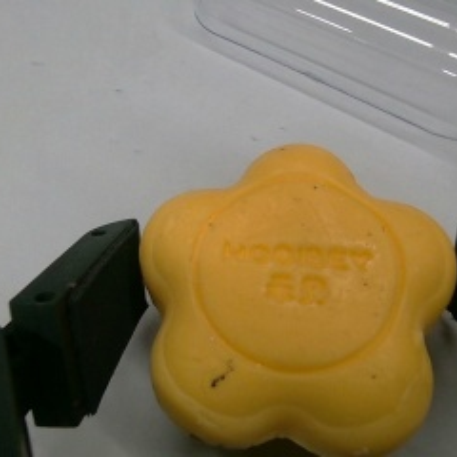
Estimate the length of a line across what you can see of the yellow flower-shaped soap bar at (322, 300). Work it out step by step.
Actual size ≈ 5.4 cm
Edge pixels: (148, 286), (442, 310)
Apparent size = sqrt((442 - 148)^2 + (310 - 286)^2) = 295 px
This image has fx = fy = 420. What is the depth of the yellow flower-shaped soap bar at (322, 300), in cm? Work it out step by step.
Distance = focal length * actual size / apparent size = 420 * 5.4 / 295 = 7.7 cm
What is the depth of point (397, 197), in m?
0.122
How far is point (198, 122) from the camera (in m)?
0.137
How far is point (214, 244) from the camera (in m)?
0.077
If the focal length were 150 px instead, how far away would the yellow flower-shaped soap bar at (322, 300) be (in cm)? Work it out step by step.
Distance = focal length * actual size / apparent size = 150 * 5.4 / 295 = 2.7 cm
